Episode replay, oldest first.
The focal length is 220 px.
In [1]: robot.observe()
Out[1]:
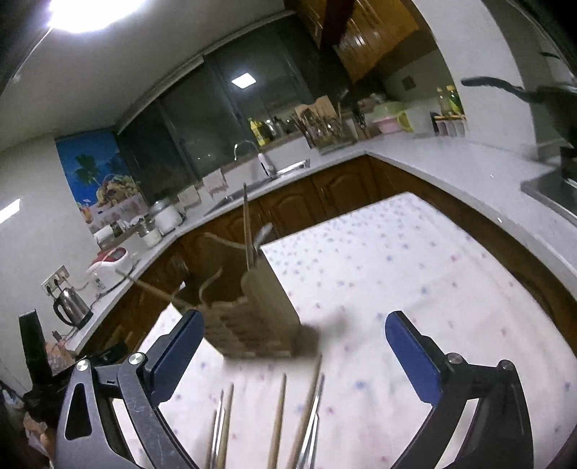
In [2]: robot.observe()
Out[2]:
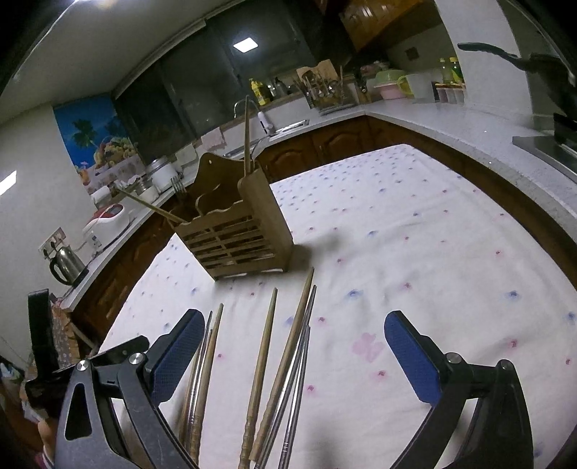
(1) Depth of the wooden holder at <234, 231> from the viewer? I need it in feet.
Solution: 0.9 ft
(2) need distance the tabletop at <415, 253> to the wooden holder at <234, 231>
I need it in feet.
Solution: 0.7 ft
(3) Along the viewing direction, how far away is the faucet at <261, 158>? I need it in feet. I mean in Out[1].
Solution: 5.2 ft
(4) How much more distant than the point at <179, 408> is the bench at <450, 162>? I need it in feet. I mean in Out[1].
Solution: 0.7 ft
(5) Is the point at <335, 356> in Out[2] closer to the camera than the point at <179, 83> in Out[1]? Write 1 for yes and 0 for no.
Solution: 1
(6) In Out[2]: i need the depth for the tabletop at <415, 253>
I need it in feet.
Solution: 0.8 ft
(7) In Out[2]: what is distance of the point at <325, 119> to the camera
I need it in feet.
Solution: 3.8 ft
